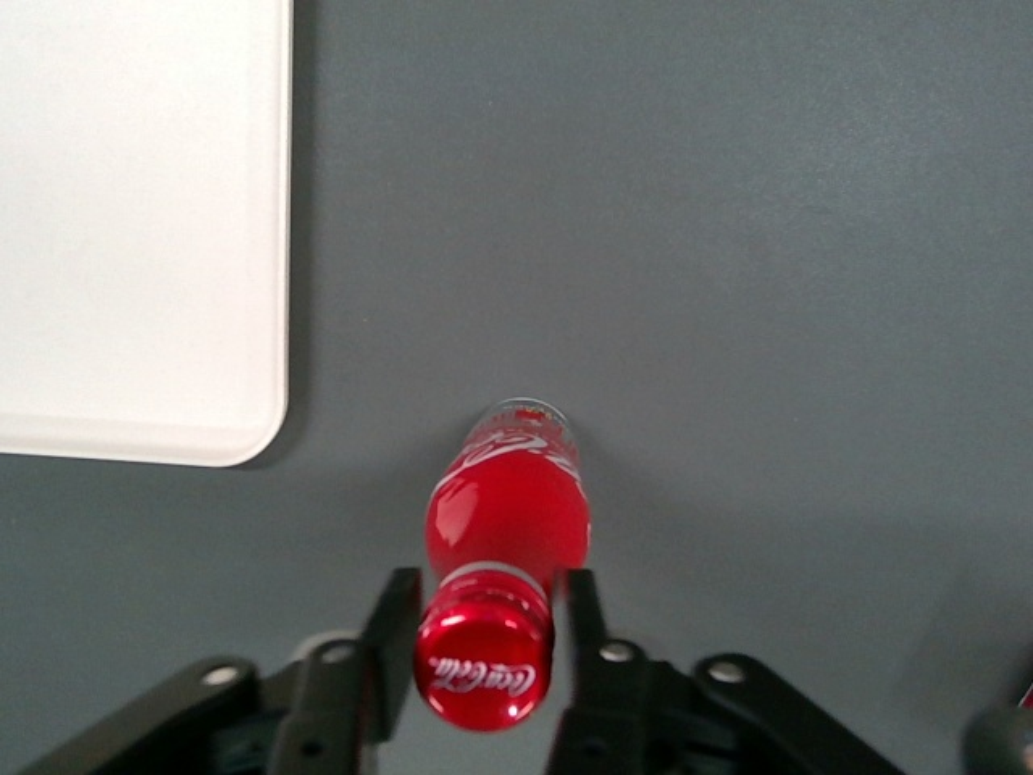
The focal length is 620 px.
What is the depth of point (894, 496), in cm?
29.7
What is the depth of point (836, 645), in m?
0.307
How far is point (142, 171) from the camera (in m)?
0.280
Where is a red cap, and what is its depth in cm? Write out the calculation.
Location: (481, 662)
Endpoints: (484, 564), (484, 730)
Size in the image = 730 - 564 = 166 px
Actual size ≈ 3.2 cm
Depth = focal length · actual size / size in the image = 620 · 3.2 / 166 = 12.0 cm
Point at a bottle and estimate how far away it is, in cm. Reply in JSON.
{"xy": [507, 512], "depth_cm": 16.9}
